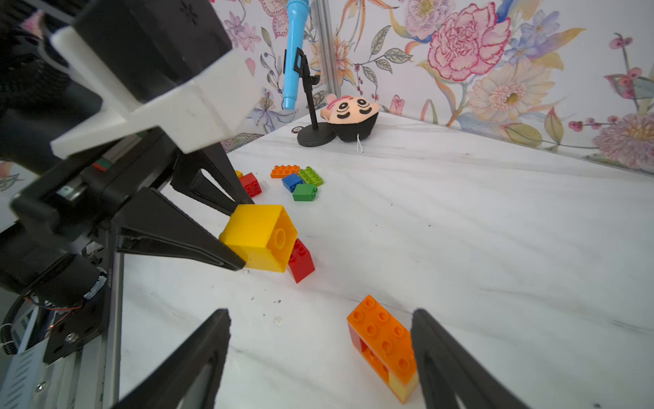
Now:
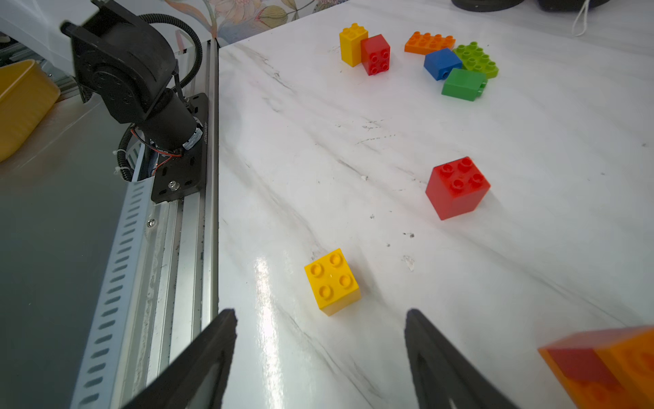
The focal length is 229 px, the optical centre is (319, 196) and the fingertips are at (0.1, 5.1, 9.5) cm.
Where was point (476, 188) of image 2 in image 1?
[302, 256]
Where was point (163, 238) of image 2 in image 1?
[55, 397]
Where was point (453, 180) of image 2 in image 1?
[289, 255]
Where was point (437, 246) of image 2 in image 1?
[295, 302]
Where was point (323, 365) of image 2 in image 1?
out of view
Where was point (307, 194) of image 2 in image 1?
[203, 299]
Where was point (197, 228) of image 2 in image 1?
[97, 372]
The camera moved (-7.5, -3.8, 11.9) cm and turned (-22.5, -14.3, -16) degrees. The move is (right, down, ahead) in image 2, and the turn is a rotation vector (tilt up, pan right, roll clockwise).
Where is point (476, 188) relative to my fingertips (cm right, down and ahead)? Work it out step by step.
In image 1: (302, 256)
Lens distortion: small
Without the rotation = (302, 256) rotated by (22.5, 14.3, 16) degrees = (356, 167)
Shift in x = 356 - 476 = -120 px
Pixels from centre = 356 - 319 = 37 px
Depth = (focal length × move right - pixels from centre × move ahead) / shift = (229 × (-7.5) - 37 × 11.9) / (-120) = (-1717.5 - 440.3) / (-120) = -2157.8 / (-120) = 18.0 cm
Right of the camera = (x - centre x) × depth / focal length = (476 - 319) × 18.0 / 229 = 12.3 cm
Down from the camera = (y - centre y) × depth / focal length = (188 - 196) × 18.0 / 229 = -0.6 cm
Offset = (right, down, depth) - fingertips = (12.3, -0.6, 18.0) - (0.1, 5.1, 9.5) = (12.2, -5.7, 8.5) cm
Between the fingers? no
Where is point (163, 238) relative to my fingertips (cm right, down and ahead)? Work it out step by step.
In image 1: (55, 397)
Lens distortion: small, but non-square pixels can throw off triangulation
Depth ≈ 26.3 cm
Right of the camera ≈ -18.0 cm
Down from the camera ≈ 4.5 cm
Offset = (right, down, depth) - fingertips = (-18.0, 4.5, 26.3) - (0.1, 5.1, 9.5) = (-18.1, -0.6, 16.8) cm
Between the fingers? no
